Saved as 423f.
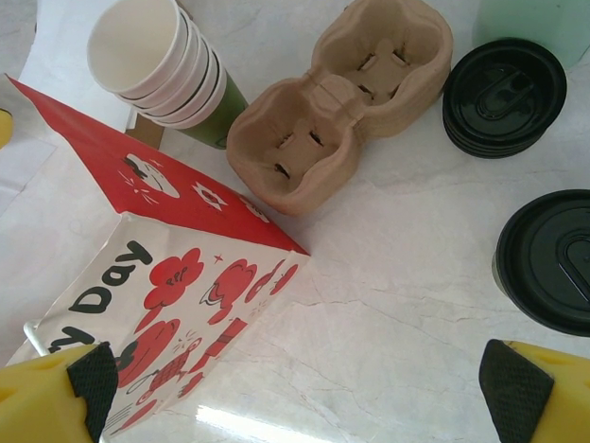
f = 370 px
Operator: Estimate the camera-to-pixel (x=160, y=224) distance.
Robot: 16.9 centimeters.
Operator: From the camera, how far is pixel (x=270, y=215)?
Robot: Looks like 41.4 centimeters.
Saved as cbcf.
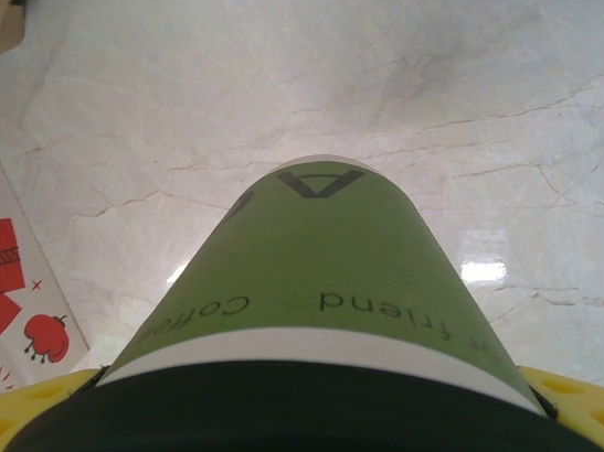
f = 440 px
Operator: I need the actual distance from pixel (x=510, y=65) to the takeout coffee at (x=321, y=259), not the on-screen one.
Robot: 16.6 centimeters
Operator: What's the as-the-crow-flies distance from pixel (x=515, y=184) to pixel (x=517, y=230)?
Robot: Somewhere around 2.5 centimeters.
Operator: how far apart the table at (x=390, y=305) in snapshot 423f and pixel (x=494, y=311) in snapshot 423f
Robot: Just about 8.9 centimeters.
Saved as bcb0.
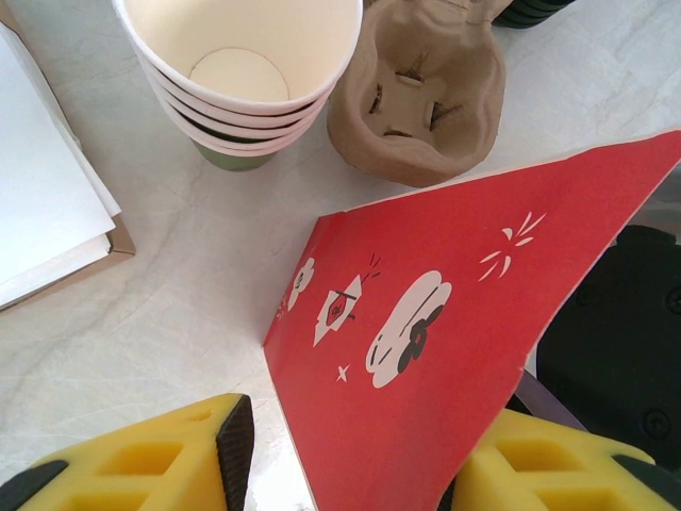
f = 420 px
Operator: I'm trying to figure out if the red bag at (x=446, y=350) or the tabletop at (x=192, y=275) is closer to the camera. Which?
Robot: The red bag, by the look of it.
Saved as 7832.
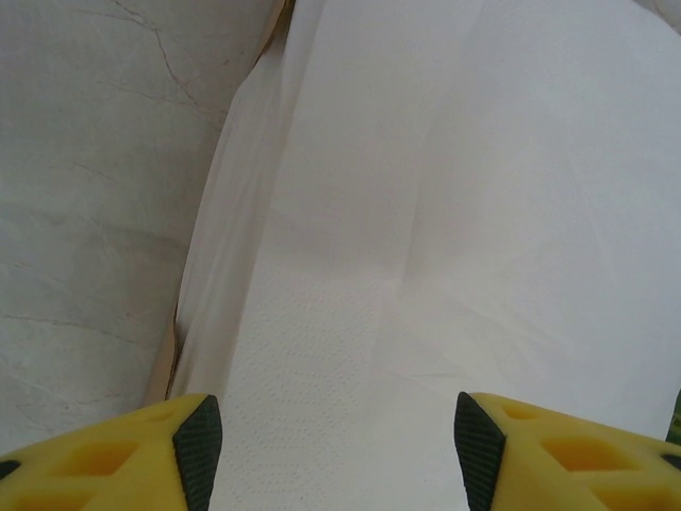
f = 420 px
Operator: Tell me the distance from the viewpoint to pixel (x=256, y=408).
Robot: Depth: 10.2 centimeters.
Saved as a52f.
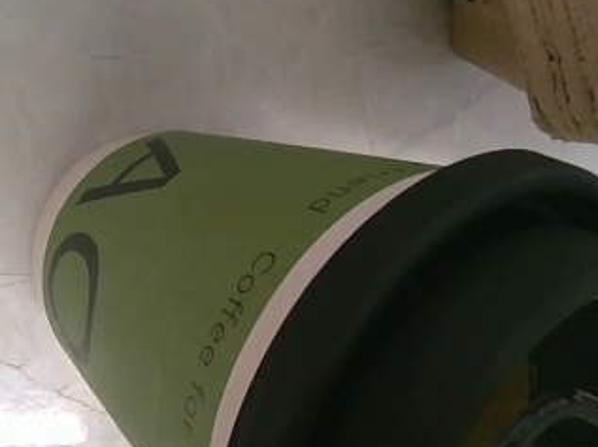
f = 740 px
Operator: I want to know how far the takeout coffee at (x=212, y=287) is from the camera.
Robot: The takeout coffee at (x=212, y=287) sits about 10.9 centimeters away.
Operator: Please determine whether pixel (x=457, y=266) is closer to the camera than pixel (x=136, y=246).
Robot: yes
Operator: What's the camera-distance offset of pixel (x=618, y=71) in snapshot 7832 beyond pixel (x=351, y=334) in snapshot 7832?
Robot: 2.5 centimeters behind.
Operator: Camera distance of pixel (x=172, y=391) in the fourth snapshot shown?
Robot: The camera is 10.5 centimeters from pixel (x=172, y=391) in the fourth snapshot shown.
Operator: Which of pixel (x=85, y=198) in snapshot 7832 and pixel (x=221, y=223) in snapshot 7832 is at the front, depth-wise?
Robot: Pixel (x=221, y=223) in snapshot 7832 is closer to the camera.
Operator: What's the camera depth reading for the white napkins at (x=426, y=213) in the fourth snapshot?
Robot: Somewhere near 11.6 centimeters.
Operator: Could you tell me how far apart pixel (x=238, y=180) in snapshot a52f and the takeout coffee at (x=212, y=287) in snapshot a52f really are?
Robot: Best guess: 2.5 centimeters.
